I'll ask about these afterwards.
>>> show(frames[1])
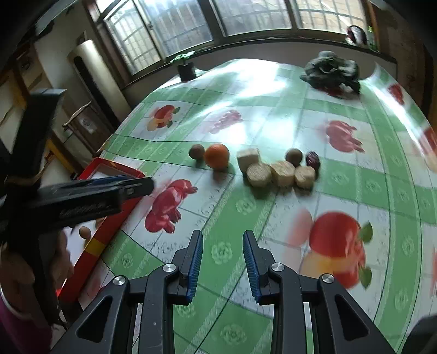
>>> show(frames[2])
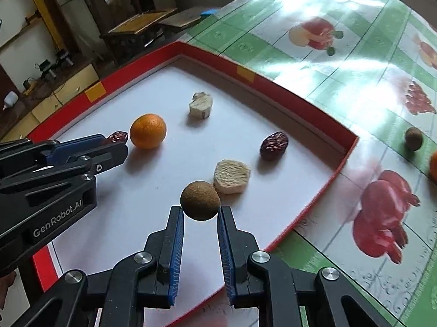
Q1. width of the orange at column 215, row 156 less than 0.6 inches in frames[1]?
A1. No

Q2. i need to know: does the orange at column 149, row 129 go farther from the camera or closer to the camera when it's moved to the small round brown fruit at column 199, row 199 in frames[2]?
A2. closer

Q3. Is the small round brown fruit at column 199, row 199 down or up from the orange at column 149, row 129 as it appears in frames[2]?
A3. down

